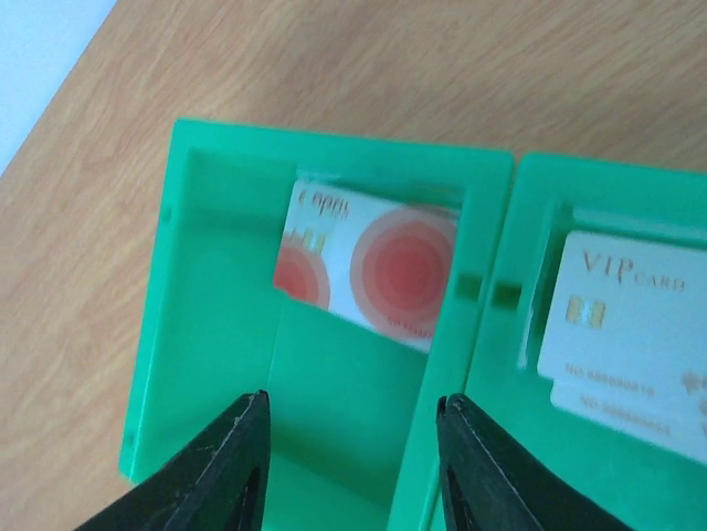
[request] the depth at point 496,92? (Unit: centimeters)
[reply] 18.1 cm
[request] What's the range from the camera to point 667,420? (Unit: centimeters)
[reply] 14.1 cm
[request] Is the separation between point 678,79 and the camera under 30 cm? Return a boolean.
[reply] true
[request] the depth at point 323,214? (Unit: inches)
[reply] 7.7 in
